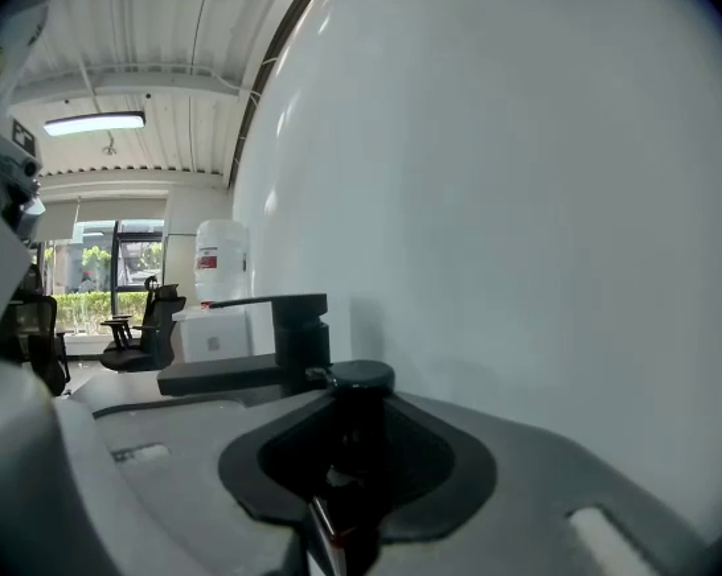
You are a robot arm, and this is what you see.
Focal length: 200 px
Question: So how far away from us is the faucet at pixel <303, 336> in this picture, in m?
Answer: 0.162 m

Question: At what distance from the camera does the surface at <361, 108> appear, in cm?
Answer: 19.6 cm

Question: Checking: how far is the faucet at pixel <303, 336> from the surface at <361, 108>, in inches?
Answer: 10.5 in

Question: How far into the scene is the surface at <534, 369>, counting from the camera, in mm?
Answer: 86 mm

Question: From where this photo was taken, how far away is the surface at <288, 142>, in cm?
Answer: 41.4 cm

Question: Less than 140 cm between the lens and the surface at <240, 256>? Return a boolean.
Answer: true

